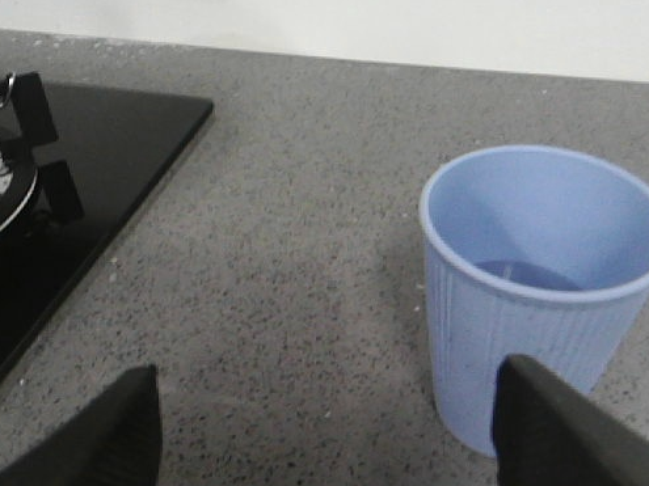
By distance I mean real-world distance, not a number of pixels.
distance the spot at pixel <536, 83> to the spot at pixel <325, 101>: 167 mm.
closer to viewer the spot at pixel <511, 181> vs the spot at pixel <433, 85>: The spot at pixel <511, 181>.
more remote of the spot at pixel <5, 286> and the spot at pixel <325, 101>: The spot at pixel <325, 101>.
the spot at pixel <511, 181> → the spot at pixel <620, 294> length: 73 mm.
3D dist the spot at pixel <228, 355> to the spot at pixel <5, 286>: 129 mm.
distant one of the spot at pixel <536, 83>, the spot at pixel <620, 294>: The spot at pixel <536, 83>.
